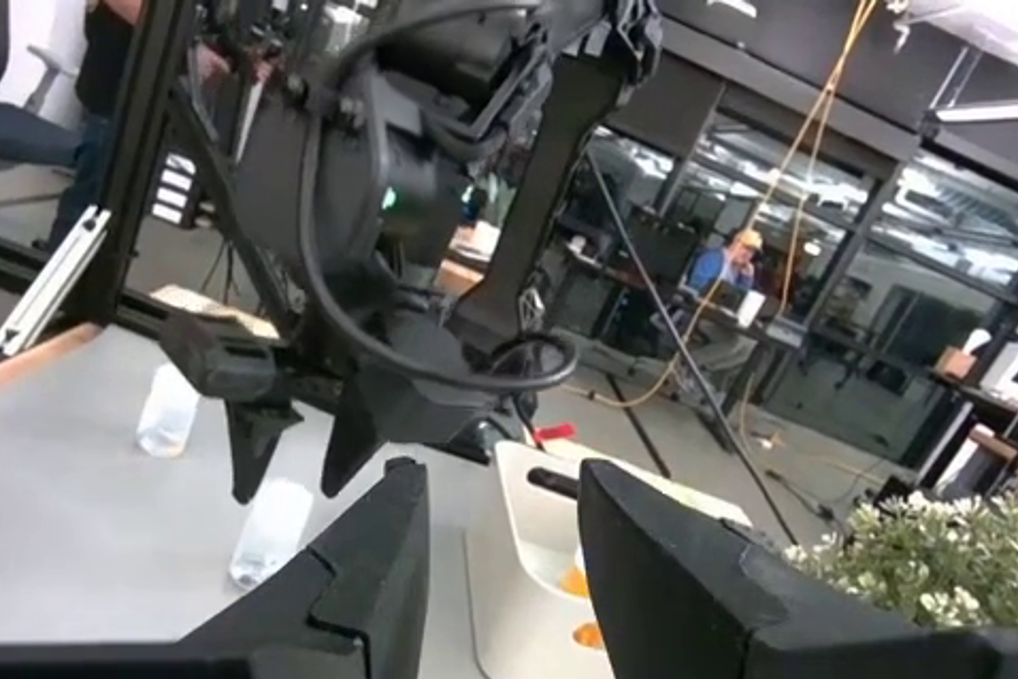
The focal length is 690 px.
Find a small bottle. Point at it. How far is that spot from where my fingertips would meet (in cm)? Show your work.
Where the fingertips would meet: pixel (520, 493), depth ≈ 10.9 cm
Small bottle: pixel (171, 403), depth ≈ 48.1 cm
Ahead = object depth - fingertip depth = 48.1 - 10.9 = 37.2 cm
Right of the fingertips ≈ -20.8 cm
Down from the fingertips ≈ 0.1 cm
Straight-line distance = sqrt(ahead^2 + right^2 + down^2) = sqrt(37.2^2 + (-20.8)^2 + 0.1^2) = 42.6 cm
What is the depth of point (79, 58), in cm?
294.6
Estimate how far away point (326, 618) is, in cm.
6.1
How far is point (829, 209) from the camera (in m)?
4.42
